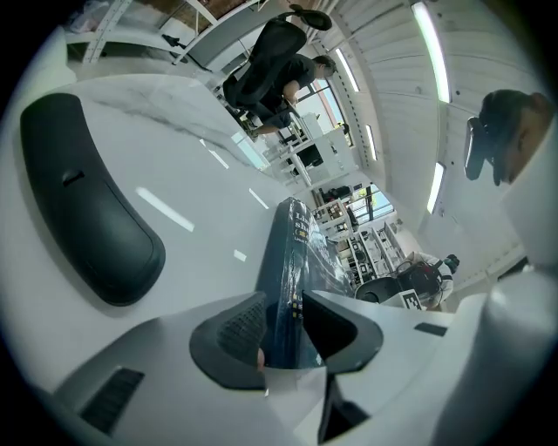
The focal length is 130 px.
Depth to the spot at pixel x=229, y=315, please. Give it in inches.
2.8 inches
